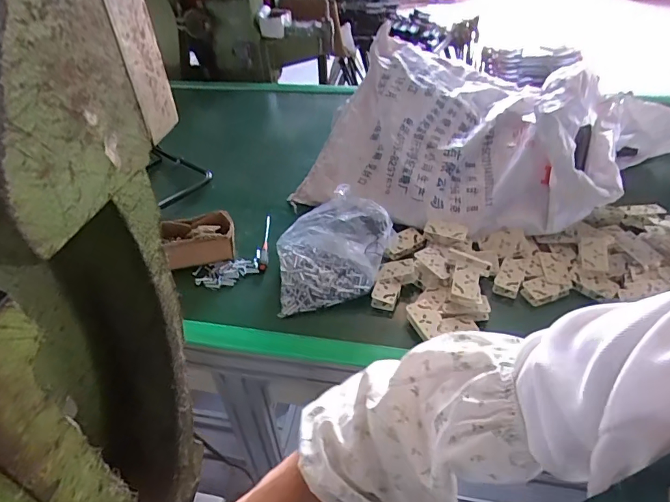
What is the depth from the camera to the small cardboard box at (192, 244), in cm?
90.2
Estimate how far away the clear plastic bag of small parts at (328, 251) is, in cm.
82.6
